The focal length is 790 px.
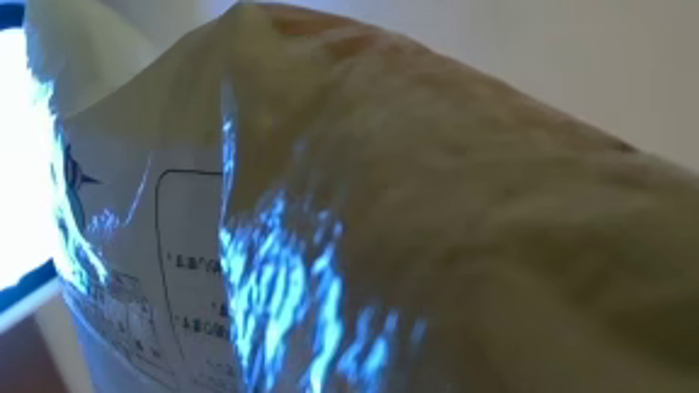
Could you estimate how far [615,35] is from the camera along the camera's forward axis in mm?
222

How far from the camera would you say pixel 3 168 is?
8.26 inches

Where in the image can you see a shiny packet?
(413, 321)

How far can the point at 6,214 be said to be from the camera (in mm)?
212

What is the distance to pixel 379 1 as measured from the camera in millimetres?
235

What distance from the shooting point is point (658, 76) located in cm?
22.6

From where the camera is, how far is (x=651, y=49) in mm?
222
